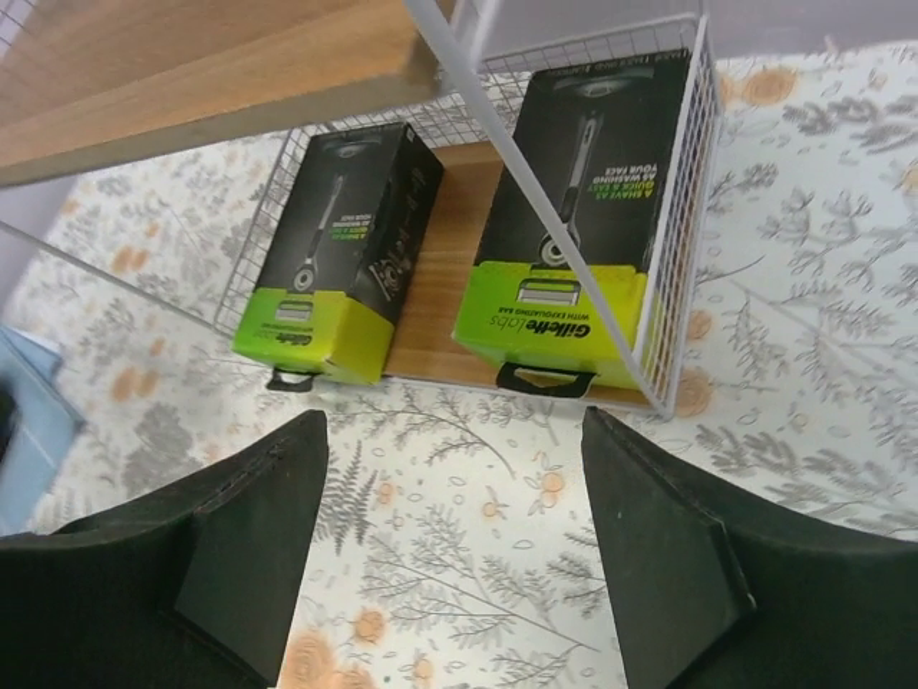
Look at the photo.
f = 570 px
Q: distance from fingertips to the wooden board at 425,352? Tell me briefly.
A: I'd put it at 23.7 cm.
